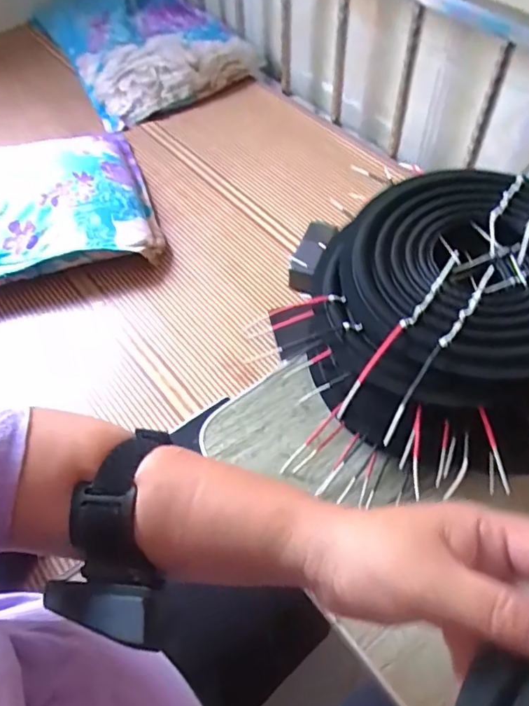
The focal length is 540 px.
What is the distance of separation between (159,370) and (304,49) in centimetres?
90.4

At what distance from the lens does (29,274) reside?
3.082 feet

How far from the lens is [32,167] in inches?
41.33

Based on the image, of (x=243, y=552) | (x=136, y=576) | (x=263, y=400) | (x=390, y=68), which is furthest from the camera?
(x=390, y=68)

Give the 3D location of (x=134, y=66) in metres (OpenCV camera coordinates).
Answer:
(-0.307, -0.671, 1.297)

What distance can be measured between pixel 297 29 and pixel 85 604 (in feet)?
4.318

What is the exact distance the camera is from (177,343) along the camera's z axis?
972 millimetres

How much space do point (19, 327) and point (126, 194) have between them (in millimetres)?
309

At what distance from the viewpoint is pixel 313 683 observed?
0.680m

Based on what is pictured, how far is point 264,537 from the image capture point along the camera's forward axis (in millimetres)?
250

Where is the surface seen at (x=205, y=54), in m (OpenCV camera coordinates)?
(-0.138, -0.689, 1.278)

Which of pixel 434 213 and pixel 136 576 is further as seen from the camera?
pixel 434 213

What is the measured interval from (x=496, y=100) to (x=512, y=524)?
0.859 m

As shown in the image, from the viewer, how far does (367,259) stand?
36.7 centimetres

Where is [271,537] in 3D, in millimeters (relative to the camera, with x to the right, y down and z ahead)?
(3, 87, 249)

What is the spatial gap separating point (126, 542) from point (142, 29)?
1486mm

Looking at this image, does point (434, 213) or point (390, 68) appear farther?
point (390, 68)

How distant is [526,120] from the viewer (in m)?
0.938

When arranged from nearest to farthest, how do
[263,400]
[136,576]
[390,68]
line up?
[136,576], [263,400], [390,68]

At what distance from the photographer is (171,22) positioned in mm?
1290

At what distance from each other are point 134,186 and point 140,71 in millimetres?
431

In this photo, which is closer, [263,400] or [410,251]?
[410,251]

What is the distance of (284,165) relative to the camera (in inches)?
49.68
